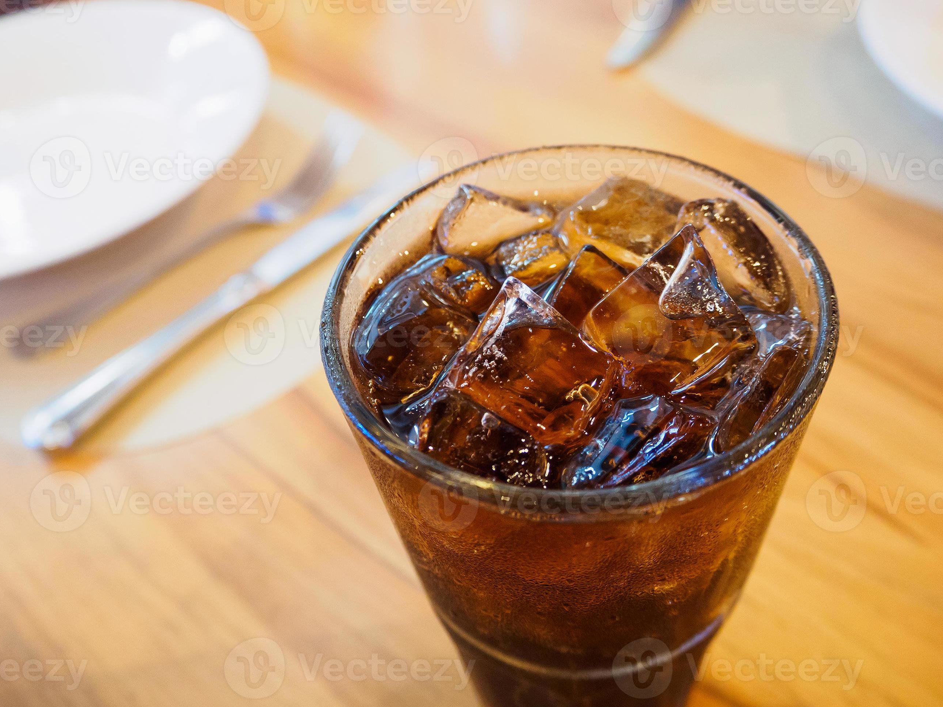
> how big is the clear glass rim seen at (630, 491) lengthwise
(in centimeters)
8.8
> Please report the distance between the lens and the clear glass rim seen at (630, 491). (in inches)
6.7
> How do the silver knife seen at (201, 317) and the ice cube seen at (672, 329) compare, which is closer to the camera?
ice cube
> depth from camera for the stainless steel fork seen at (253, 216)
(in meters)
0.367
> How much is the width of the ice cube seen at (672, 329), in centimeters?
2.6
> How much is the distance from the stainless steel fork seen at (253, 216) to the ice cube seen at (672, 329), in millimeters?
211
